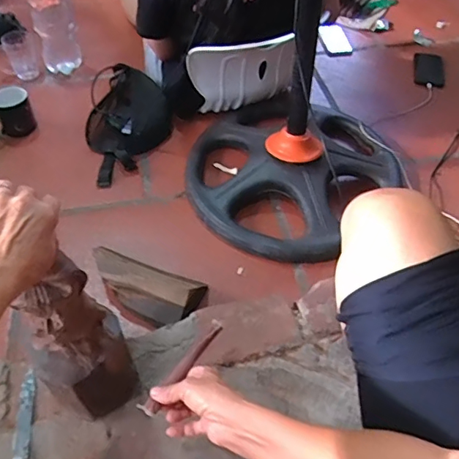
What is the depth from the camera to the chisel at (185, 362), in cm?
60.8
